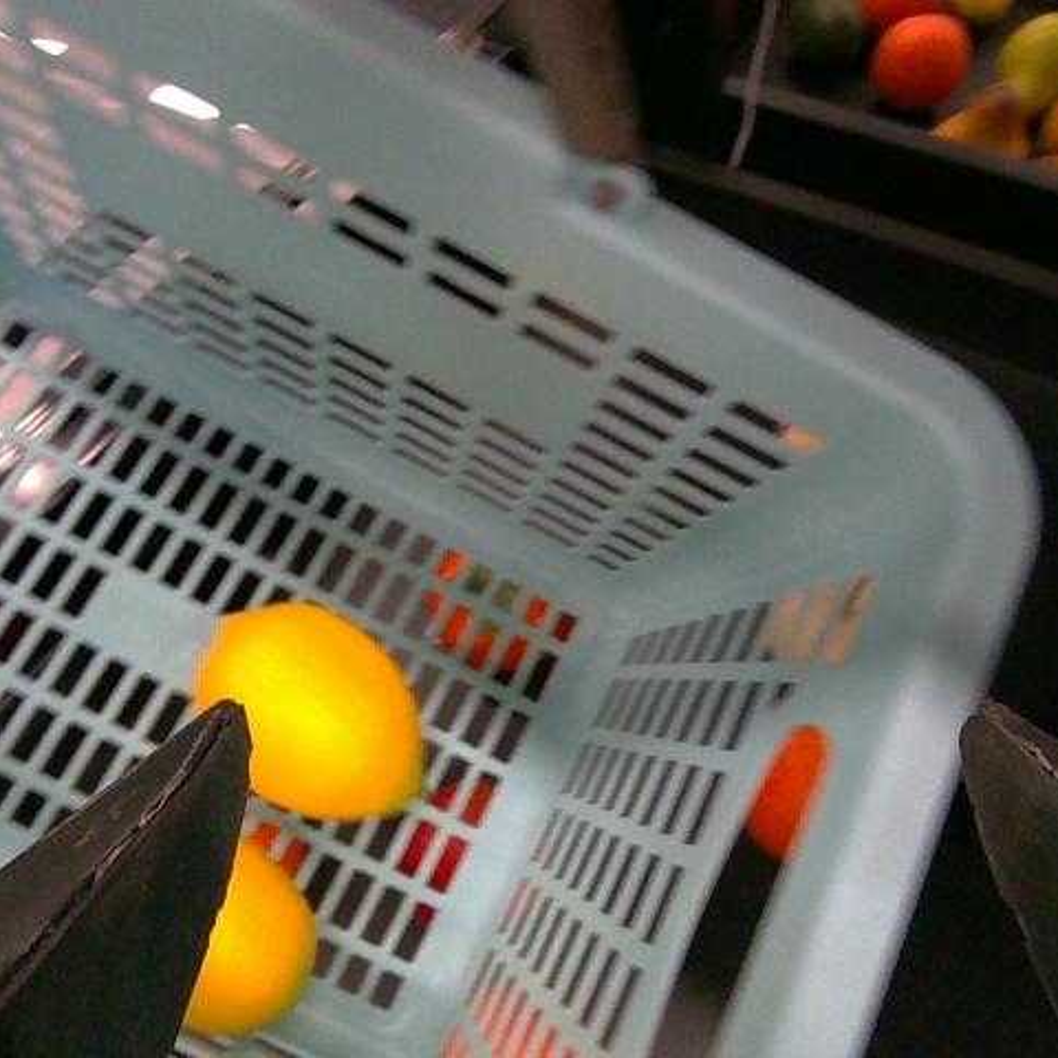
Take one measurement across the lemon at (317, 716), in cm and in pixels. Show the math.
Actual size: about 9.1 cm
Edges: (242, 612), (387, 812)
Size in the image = sqrt((387 - 242)^2 + (812 - 612)^2) = 247 px
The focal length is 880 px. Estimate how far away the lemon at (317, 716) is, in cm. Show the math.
Depth = focal length * actual size / size in the image = 880 * 9.1 / 247 = 32.4 cm
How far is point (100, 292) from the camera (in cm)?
34.5
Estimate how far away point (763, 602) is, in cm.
27.1
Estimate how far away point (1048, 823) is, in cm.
8.5
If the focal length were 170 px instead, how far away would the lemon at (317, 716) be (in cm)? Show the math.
Depth = focal length * actual size / size in the image = 170 * 9.1 / 247 = 6.3 cm
